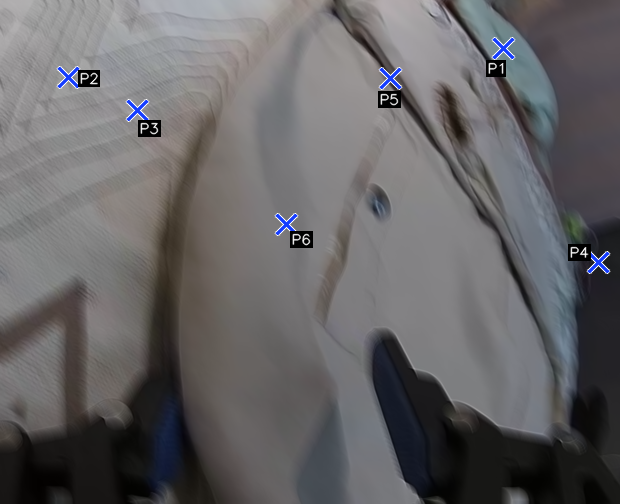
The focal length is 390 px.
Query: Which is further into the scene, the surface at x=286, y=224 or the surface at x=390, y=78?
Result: the surface at x=390, y=78
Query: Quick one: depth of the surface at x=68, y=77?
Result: 9.3cm
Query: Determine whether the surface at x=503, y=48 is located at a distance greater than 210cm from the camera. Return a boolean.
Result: false
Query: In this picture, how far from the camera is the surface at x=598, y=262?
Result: 169.0cm
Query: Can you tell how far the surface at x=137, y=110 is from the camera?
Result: 11.1cm
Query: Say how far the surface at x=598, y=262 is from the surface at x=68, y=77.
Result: 231.0cm
